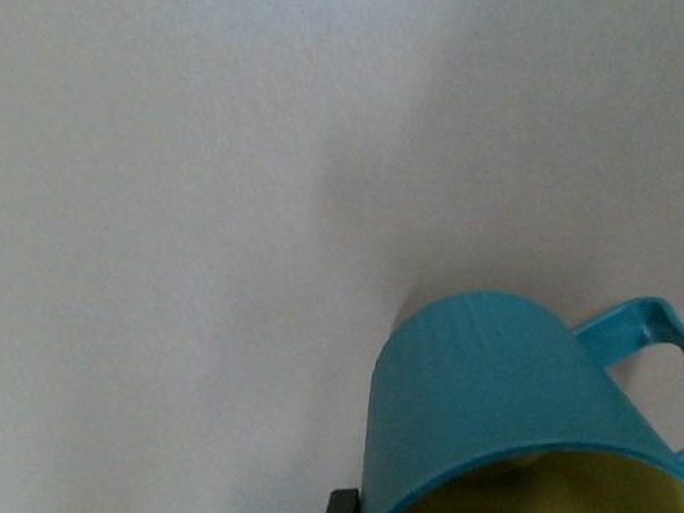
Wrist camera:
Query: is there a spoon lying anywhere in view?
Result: No, no spoon visible.
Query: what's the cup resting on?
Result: It's on a plain grey surface.
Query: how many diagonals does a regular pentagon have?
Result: A regular pentagon has five diagonals.
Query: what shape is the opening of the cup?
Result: The opening is round, seen at an angle as a curved rim.
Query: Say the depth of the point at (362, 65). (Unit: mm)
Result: 201
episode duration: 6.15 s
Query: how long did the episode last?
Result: 6.15 s
